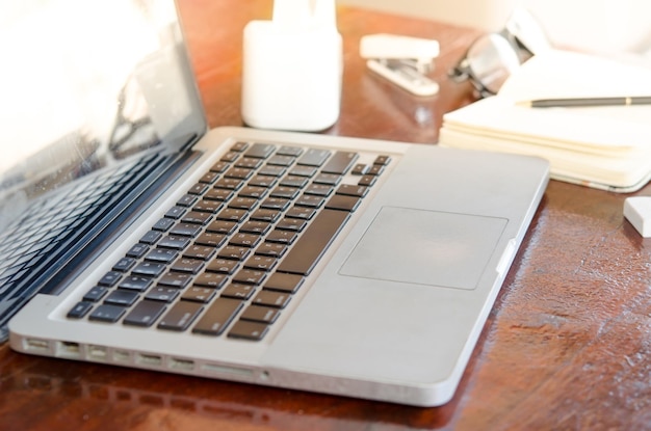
The black laptop key at (313, 242) is at a depth of 0.838 meters.
The laptop trackpad at (424, 248) sits 0.826 meters from the camera.
The camera sees the stapler at (401, 60) at a depth of 1.172 meters.
The z-distance from the camera to the eyeglasses at (500, 53) is 1.107 meters.
